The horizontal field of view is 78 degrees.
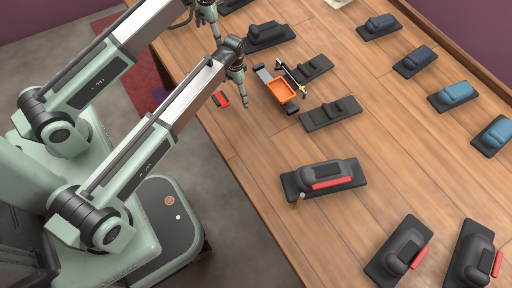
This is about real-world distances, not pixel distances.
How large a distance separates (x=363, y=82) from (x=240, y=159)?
0.640m

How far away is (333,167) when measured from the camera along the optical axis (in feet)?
3.473

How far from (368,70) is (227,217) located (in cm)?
107.2

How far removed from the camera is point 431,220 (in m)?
1.098

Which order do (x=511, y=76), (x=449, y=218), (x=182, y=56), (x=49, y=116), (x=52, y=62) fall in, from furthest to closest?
(x=52, y=62), (x=511, y=76), (x=182, y=56), (x=449, y=218), (x=49, y=116)

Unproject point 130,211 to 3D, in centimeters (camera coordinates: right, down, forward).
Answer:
(-36.4, 19.6, 91.9)

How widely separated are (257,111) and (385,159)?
52.7 cm

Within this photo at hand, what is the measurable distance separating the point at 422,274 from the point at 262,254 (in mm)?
878

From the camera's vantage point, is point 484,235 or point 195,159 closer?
point 484,235

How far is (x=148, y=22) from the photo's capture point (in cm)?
87.2

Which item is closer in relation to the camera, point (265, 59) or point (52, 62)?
point (265, 59)

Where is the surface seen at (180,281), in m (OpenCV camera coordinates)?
(-0.391, 0.713, 1.642)

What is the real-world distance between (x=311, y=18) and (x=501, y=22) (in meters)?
1.108

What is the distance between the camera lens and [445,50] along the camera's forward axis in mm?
1464

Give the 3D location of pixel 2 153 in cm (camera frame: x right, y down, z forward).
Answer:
(-53.7, 2.0, 67.1)

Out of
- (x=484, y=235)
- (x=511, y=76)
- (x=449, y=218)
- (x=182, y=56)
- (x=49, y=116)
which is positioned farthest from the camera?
(x=511, y=76)

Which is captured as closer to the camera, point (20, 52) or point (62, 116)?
point (62, 116)

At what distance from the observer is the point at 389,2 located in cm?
160.5

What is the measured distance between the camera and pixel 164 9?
34.49 inches

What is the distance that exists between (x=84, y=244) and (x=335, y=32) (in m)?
1.325

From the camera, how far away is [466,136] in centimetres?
125.8

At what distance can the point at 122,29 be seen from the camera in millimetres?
879

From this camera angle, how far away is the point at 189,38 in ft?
4.756
